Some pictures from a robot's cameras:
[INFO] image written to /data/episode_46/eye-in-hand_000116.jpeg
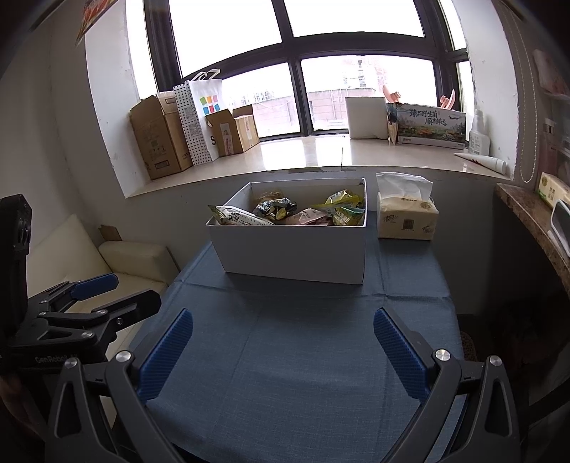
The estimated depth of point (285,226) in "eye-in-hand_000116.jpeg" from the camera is 34.2 cm.
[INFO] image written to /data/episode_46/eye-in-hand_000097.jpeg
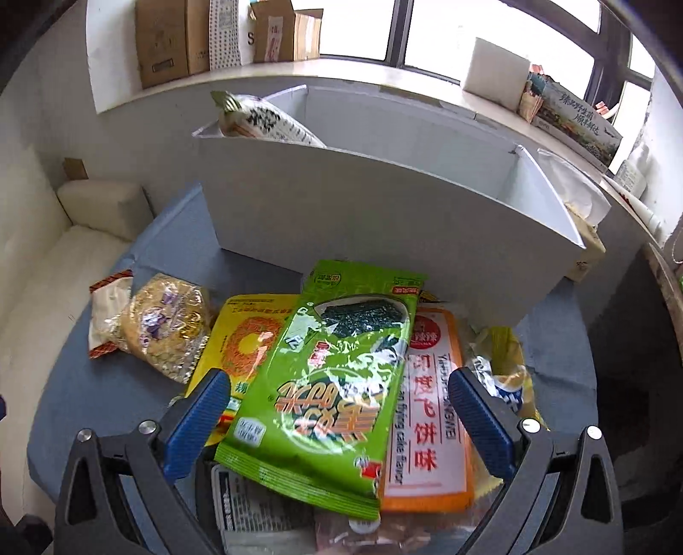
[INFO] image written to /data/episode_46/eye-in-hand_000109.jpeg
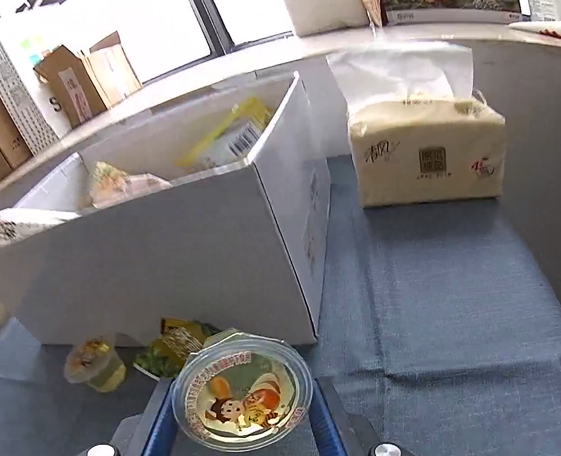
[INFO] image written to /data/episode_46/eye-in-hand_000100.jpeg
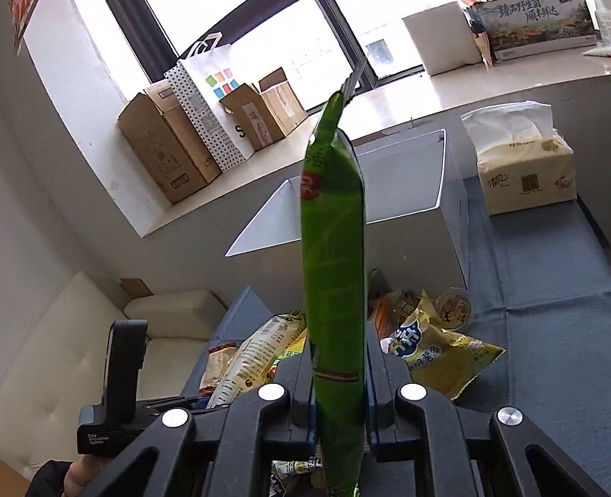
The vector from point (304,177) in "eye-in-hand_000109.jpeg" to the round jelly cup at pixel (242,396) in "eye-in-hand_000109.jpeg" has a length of 16.1 cm.
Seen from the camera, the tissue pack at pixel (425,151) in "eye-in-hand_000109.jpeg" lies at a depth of 26.2 cm.
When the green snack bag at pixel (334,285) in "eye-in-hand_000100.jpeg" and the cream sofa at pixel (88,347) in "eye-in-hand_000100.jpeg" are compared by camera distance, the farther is the cream sofa.
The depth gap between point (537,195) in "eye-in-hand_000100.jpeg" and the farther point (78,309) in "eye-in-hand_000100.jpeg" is 73.9 cm.
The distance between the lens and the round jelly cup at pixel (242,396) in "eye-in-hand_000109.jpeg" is 10.2 cm.
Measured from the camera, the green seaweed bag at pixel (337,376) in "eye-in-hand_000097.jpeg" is 11.7 cm away.
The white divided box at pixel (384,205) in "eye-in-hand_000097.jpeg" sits 14.9 cm from the camera.
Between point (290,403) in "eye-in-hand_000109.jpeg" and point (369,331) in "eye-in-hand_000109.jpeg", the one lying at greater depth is point (369,331) in "eye-in-hand_000109.jpeg".
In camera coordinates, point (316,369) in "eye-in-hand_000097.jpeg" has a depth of 12.1 cm.
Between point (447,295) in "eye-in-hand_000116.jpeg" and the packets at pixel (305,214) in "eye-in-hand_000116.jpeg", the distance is 31.7 cm.
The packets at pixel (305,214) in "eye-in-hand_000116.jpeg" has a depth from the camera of 42.9 cm.
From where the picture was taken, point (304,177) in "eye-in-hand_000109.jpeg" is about 23.4 cm away.
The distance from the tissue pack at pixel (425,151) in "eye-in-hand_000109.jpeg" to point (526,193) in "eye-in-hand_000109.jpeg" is 14.5 cm.
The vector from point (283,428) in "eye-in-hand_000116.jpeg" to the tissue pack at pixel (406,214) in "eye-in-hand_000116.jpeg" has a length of 43.7 cm.
